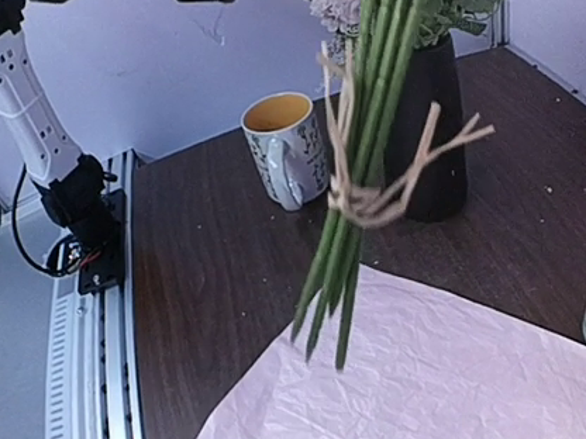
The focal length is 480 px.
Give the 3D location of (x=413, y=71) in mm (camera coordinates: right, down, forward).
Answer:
(107, -135, 410)

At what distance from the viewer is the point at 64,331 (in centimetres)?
55.4

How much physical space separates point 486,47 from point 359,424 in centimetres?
74.2

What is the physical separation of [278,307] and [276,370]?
0.08 m

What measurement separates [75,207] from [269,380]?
332mm

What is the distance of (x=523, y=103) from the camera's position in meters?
0.66

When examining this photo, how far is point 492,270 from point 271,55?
511mm

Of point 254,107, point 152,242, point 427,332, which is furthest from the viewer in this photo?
point 152,242

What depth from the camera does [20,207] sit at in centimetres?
79.0

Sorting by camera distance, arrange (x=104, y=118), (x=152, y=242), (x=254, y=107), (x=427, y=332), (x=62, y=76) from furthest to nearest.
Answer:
(x=104, y=118)
(x=62, y=76)
(x=152, y=242)
(x=254, y=107)
(x=427, y=332)

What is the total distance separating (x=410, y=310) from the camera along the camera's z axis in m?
0.46

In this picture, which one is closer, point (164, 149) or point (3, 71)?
point (3, 71)

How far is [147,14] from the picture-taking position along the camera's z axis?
2.238 feet

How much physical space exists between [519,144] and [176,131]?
1.849 feet

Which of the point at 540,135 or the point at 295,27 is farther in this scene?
the point at 295,27

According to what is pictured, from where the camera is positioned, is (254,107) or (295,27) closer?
(254,107)

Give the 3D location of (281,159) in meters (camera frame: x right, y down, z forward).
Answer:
(-0.013, -0.066, 0.528)

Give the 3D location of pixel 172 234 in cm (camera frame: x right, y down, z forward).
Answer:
(-16.3, 1.9, 63.3)

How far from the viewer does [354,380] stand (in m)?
0.42

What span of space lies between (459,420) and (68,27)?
2.460ft

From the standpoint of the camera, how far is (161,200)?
692 mm

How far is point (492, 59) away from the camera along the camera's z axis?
768 millimetres

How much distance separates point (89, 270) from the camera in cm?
61.0
